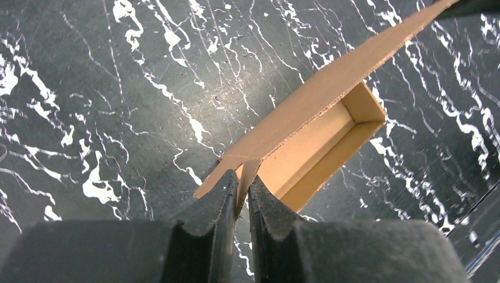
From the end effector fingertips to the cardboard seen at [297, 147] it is 18.2 cm.
